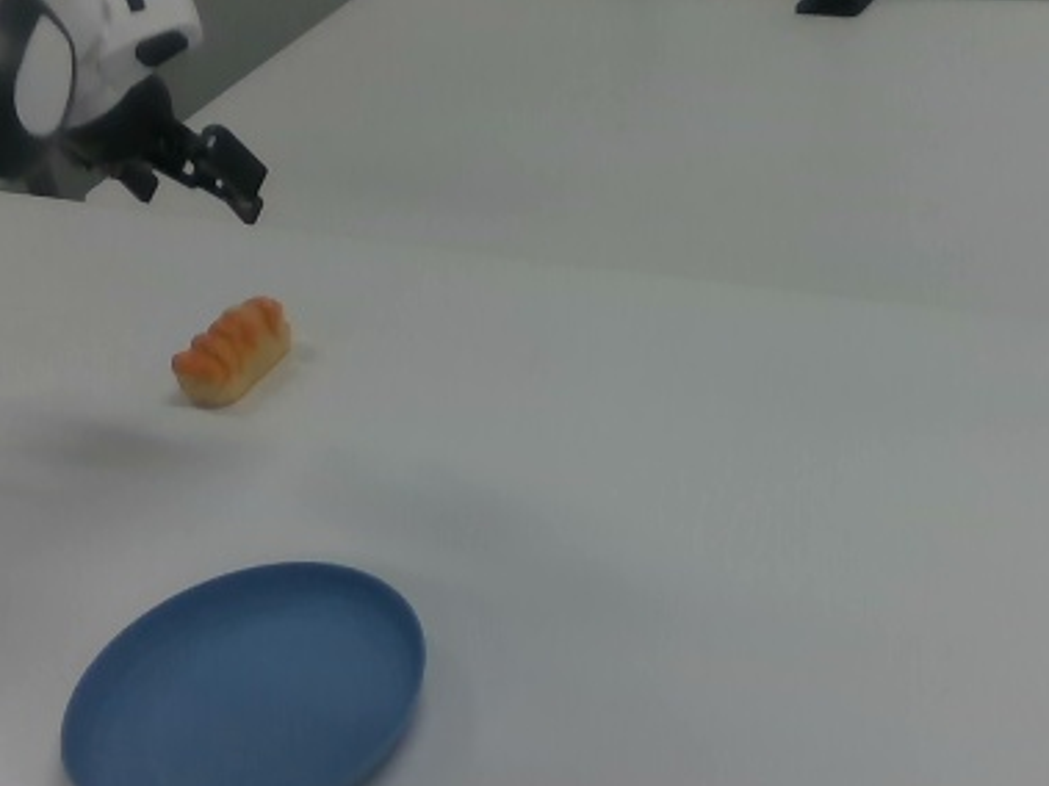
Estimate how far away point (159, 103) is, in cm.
111.5
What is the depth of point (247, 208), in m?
1.20
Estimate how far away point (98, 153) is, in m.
1.11
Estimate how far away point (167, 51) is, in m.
1.06
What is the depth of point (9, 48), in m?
0.94
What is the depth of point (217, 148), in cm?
113.0
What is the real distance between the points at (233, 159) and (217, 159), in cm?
1.7
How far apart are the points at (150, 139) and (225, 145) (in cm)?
4.9
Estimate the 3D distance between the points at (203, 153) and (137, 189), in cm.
13.7
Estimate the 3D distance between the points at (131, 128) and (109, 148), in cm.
2.1
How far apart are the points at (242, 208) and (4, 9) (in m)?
0.28
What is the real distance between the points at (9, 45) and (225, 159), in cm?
22.1
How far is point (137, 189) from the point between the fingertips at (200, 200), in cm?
4.7
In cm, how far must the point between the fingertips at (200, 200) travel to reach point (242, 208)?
5.4
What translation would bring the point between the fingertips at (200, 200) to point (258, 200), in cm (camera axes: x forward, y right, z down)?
-3.1, 4.9, 0.3
